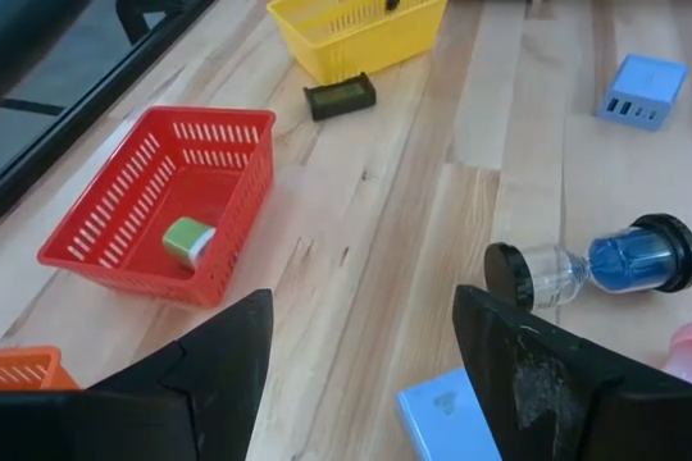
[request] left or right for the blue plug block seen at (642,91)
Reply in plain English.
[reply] Relative to my fingers, the blue plug block seen at (642,91) is on my right.
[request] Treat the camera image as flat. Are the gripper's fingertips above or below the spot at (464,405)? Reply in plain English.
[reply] The gripper's fingertips appear above the spot at (464,405) in the camera image.
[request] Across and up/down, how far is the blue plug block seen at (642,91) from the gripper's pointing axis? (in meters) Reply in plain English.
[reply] The sideways and vertical offset from the gripper's axis to the blue plug block seen at (642,91) is 0.229 m to the right and 0.051 m up.
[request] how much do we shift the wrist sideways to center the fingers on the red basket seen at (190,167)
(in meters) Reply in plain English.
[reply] The left/right displacement of the red basket seen at (190,167) relative to the tool tip is 0.134 m to the left.
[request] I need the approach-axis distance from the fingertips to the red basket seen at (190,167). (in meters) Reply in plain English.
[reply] In the gripper's forward direction, the gap from the tips to the red basket seen at (190,167) measures 0.264 m.
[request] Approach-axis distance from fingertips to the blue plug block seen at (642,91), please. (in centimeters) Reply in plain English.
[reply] For the fingertips to be even with the blue plug block seen at (642,91), the arm must advance 23.9 cm.
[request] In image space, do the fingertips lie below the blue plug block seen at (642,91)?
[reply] Yes.
